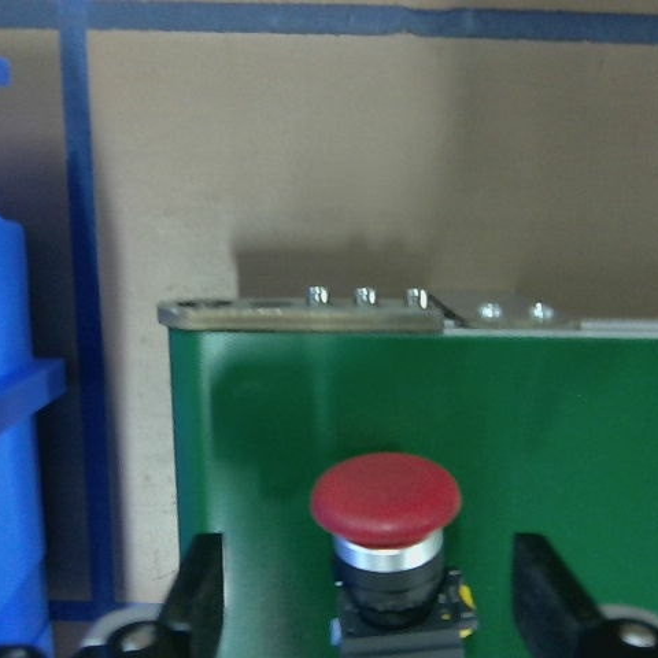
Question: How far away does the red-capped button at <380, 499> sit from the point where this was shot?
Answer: 0.173 m

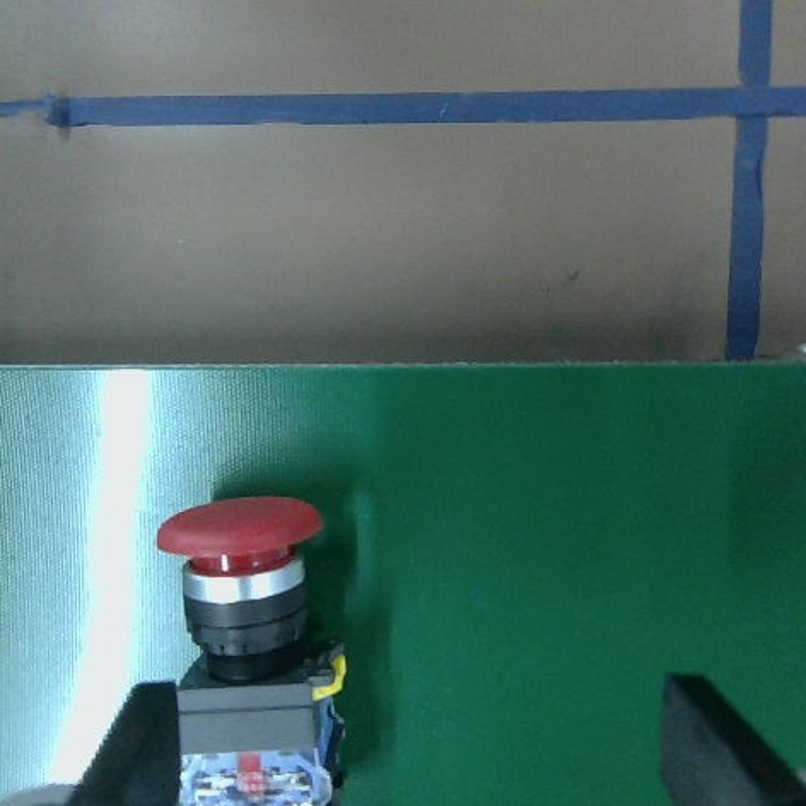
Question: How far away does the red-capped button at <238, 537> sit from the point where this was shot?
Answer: 0.184 m

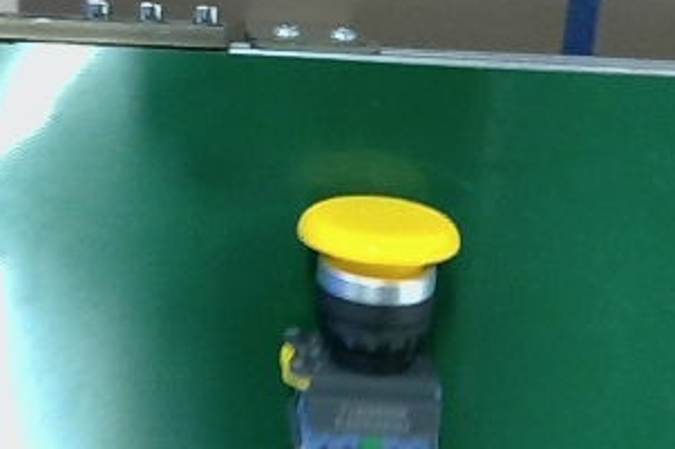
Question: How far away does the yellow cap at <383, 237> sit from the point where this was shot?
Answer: 0.263 m

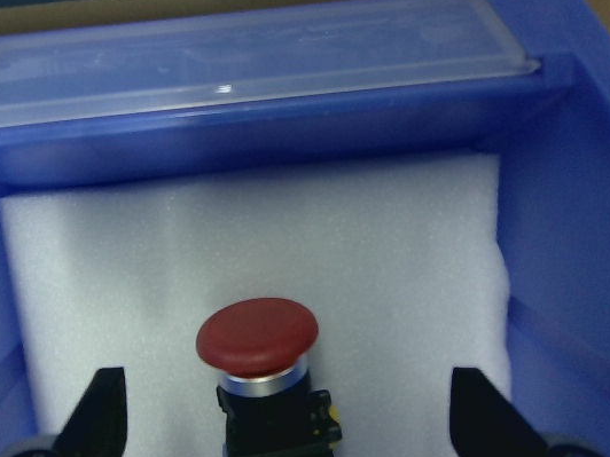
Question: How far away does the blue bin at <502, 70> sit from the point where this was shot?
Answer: 0.140 m

